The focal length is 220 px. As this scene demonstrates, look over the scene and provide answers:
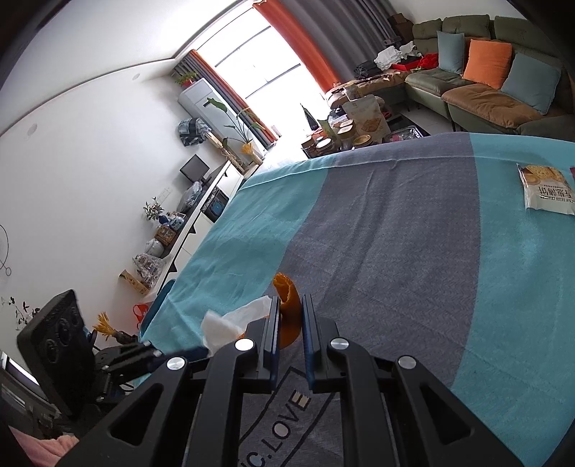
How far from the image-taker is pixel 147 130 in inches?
82.00

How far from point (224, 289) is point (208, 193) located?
2.294m

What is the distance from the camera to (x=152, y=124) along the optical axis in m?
2.155

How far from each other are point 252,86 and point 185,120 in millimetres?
1275

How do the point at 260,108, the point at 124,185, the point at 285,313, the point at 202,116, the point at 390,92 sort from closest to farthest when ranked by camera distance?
the point at 285,313 < the point at 390,92 < the point at 124,185 < the point at 202,116 < the point at 260,108

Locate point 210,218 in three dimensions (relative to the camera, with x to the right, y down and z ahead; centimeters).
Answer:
(-83.8, -31.6, 221.4)

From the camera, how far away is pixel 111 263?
1493 mm

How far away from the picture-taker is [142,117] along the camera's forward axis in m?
2.010

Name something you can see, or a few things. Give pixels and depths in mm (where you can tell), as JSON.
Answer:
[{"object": "cluttered side table", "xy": [355, 121], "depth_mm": 826}, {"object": "white snack wrapper", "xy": [546, 191]}, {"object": "tissue", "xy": [229, 323]}]

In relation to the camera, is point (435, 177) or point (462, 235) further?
point (435, 177)

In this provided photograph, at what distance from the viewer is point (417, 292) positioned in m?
0.119

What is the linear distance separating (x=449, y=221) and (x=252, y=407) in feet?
0.645

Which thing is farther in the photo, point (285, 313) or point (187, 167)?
point (187, 167)

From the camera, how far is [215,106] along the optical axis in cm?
264.1

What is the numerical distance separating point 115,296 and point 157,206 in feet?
3.375

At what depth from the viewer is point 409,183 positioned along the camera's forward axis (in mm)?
172

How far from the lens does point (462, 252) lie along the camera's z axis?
11.2cm

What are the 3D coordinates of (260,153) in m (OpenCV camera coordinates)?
(-0.456, -1.474, 3.197)
